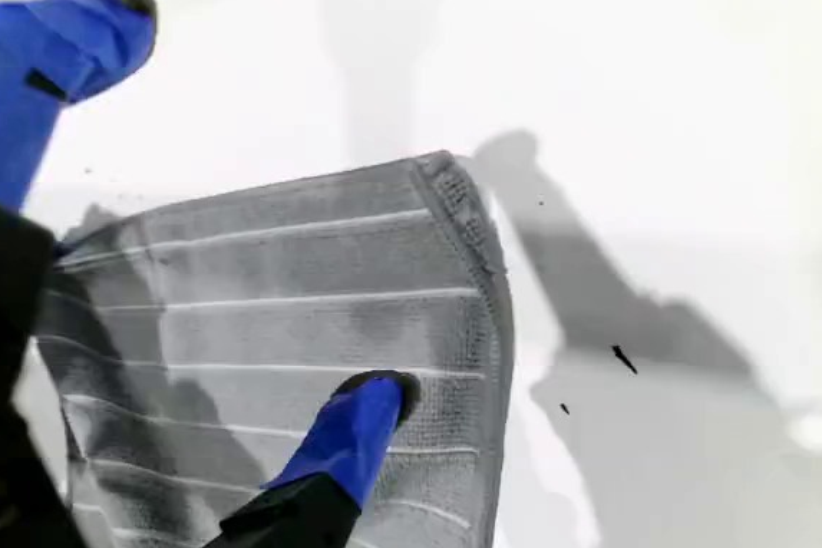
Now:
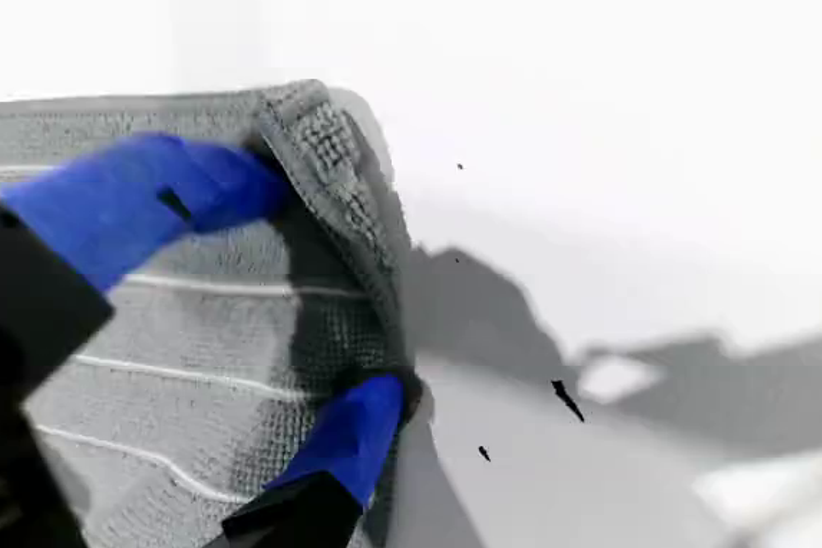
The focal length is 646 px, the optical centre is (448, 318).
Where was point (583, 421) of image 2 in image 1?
[636, 374]
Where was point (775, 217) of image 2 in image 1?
[752, 211]
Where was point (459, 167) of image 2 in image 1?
[541, 203]
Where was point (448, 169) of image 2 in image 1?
[533, 203]
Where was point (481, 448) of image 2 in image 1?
[562, 405]
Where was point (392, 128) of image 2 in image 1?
[495, 180]
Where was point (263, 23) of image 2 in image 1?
[411, 122]
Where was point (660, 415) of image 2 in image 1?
[691, 362]
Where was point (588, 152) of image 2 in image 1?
[626, 182]
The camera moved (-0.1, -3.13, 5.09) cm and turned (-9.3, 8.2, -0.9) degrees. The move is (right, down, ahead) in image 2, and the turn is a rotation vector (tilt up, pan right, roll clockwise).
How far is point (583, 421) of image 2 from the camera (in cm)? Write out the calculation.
Match in image 1: (636, 374)
Lens distortion: small
With the camera's turn undone = (636, 374) rotated by (9.3, -8.2, 0.9) degrees = (539, 271)
Parallax in y = 271 − 421 = -150 px
Pixels from centre = 271 − 318 = -47 px
Depth = (focal length × move down − pixels from centre × move ahead) / parallax = (646 × (-3.13) − (-47) × 5.09) / (-150) = (-2021.98 − (-239.23)) / (-150) = -1782.75 / (-150) = 11.9 cm
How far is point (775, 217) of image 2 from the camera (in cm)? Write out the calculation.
Match in image 1: (752, 211)
Lens distortion: small
With the camera's turn undone = (752, 211) rotated by (9.3, -8.2, 0.9) degrees = (657, 112)
Parallax in x = 657 − 775 = -118 px
Pixels from centre = 657 − 448 = 209 px
Depth = (focal length × move right − pixels from centre × move ahead) / parallax = (646 × (-0.1) − 209 × 5.09) / (-118) = (-64.6 − 1063.81) / (-118) = -1128.41 / (-118) = 9.6 cm
